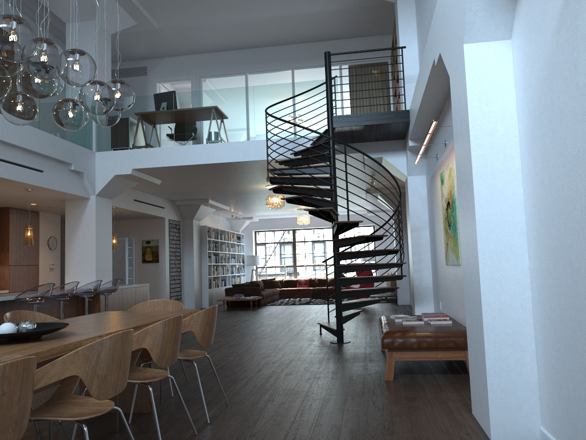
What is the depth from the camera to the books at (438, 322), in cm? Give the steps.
Opposite edges: (427, 322), (452, 322)
Physical size across the line of sight ≈ 26.2 cm
Size in pixels = 452 - 427 = 25 px
Focal length ≈ 510 px
Depth = focal length × physical size / size in pixels = 510 × 26.2 / 25 = 534.5 cm
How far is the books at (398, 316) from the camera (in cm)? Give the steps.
Opposite edges: (389, 316), (410, 317)
Physical size across the line of sight ≈ 24.8 cm
Size in pixels = √((410 - 389)² + (317 - 316)²) = 21 px
Depth = focal length × physical size / size in pixels = 510 × 24.8 / 21 = 602.3 cm
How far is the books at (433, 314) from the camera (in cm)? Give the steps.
Opposite edges: (422, 316), (447, 315)
Physical size across the line of sight ≈ 30.5 cm
Size in pixels = √((447 - 422)² + (316 - 315)²) = 25 px
Depth = focal length × physical size / size in pixels = 510 × 30.5 / 25 = 622.2 cm
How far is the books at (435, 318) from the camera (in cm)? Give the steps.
Opposite edges: (422, 318), (449, 317)
Physical size across the line of sight ≈ 31.1 cm
Size in pixels = √((449 - 422)² + (318 - 317)²) = 27 px
Depth = focal length × physical size / size in pixels = 510 × 31.1 / 27 = 587.4 cm
